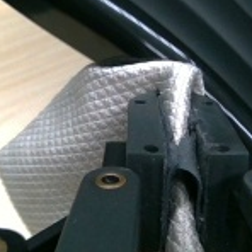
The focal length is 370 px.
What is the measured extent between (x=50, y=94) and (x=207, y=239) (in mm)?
244

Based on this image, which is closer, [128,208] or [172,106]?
[128,208]

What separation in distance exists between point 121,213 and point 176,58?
5.9cm

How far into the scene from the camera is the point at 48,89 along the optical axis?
0.311 meters

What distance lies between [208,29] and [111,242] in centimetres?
9.7

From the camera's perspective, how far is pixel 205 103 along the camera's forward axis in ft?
0.340

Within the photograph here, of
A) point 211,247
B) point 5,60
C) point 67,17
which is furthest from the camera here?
point 5,60

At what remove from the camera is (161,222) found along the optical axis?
0.082m

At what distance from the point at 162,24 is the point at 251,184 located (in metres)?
0.057

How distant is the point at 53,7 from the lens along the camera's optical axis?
0.389 feet

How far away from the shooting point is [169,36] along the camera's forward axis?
10.8 cm

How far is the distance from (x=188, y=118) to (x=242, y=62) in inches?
1.95

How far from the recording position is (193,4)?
13.3 centimetres

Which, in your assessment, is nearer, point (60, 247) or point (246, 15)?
point (60, 247)

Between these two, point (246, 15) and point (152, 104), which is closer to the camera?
point (152, 104)

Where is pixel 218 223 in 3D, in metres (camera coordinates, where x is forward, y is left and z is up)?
(0.082, -0.021, -0.022)

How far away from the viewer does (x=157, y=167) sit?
7.9 centimetres

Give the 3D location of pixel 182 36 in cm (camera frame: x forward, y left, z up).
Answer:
(11.3, -1.8, 2.8)

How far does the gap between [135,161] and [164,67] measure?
0.119 ft

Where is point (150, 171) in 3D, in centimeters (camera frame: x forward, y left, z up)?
(7.9, -0.5, -1.0)

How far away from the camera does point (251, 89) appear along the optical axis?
0.133m

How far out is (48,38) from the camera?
0.342 metres

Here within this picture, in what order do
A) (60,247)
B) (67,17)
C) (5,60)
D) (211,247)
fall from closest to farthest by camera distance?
(60,247), (211,247), (67,17), (5,60)
